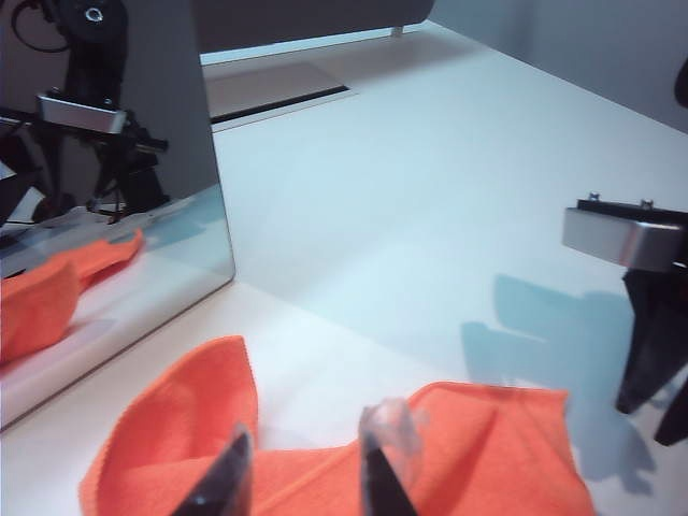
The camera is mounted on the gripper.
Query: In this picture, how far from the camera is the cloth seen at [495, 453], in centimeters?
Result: 30.0
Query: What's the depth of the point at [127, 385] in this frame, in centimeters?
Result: 29.7
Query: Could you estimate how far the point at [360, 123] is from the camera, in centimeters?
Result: 64.7
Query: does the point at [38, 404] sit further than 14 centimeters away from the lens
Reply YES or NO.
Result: YES
